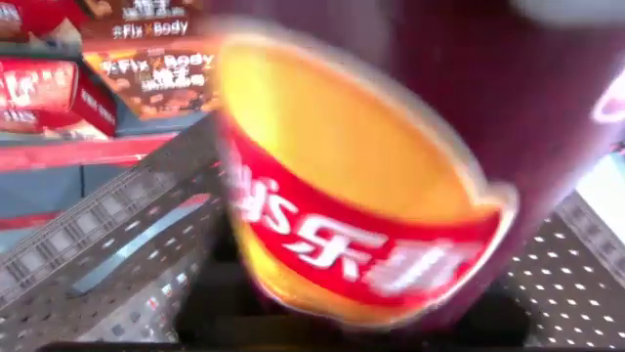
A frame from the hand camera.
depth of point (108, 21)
It's roughly 294 millimeters from the lens.

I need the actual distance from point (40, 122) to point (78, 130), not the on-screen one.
Just about 34 millimeters.

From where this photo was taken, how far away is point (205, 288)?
Maybe 75 millimeters.

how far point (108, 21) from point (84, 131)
Roughly 146 millimeters.

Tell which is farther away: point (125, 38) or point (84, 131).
My answer is point (84, 131).

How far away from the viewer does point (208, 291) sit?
Estimated at 75 millimeters.

